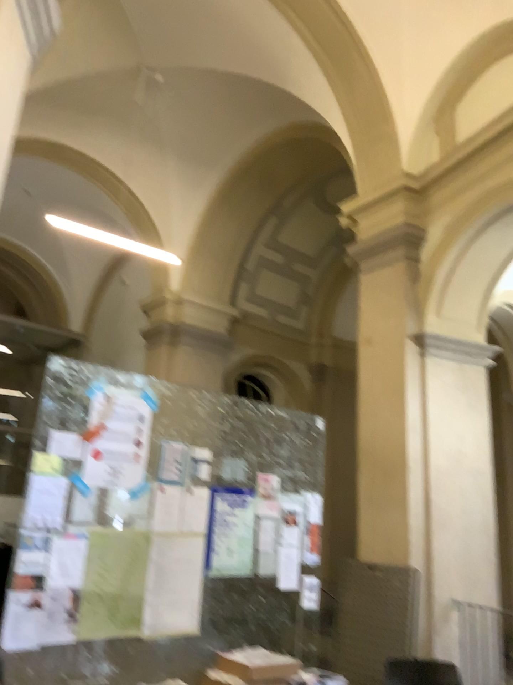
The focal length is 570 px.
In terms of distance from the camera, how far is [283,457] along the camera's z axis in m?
4.64

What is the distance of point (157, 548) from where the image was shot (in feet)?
12.3

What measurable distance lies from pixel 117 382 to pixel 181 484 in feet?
2.75

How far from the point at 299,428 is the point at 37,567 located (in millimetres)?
2305

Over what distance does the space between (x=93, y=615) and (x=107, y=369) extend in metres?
1.50

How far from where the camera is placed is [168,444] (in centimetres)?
397

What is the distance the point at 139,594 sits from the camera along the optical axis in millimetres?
3600

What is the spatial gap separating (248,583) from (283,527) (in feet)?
1.68

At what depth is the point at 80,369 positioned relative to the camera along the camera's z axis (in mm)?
3676

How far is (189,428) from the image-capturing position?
411 cm

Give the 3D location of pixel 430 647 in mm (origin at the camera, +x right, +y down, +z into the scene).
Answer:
(998, 1773, 3312)

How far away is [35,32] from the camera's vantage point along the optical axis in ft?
11.4

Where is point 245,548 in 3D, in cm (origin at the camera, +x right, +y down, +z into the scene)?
(-9, 154, 425)

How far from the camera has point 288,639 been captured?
4137 millimetres

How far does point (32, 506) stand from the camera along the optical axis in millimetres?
3305

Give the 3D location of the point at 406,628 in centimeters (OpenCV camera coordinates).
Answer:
(89, 172, 343)
